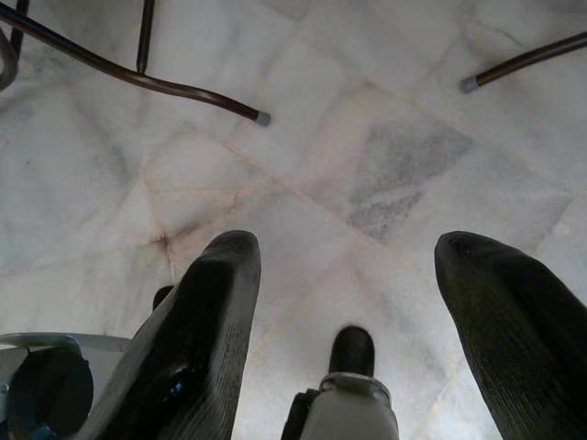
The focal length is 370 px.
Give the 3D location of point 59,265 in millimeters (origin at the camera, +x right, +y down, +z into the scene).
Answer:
(-473, 96, 734)

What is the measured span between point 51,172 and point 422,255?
2.560 feet

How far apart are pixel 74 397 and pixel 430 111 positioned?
2.193 feet

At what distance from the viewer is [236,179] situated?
71.1cm

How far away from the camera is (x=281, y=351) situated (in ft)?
2.105

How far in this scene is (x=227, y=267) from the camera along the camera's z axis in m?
0.072

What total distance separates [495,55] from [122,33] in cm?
79.3

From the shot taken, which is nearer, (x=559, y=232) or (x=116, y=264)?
(x=559, y=232)

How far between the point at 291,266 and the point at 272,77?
14.90 inches

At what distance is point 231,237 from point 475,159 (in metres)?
0.661

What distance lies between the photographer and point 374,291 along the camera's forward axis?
63.7cm

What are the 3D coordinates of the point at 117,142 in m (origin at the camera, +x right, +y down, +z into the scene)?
(-0.374, -0.158, 0.774)

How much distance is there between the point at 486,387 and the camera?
77mm

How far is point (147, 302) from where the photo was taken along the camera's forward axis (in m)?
0.692

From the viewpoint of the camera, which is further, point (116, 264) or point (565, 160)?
point (116, 264)

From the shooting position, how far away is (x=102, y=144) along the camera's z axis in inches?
30.77

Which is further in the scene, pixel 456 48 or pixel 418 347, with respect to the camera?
pixel 456 48

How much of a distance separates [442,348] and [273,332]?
28.3cm

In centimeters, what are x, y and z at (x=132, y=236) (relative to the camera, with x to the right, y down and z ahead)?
(-31.9, 3.8, 72.1)

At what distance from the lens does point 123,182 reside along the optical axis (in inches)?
29.50

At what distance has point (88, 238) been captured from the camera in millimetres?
736
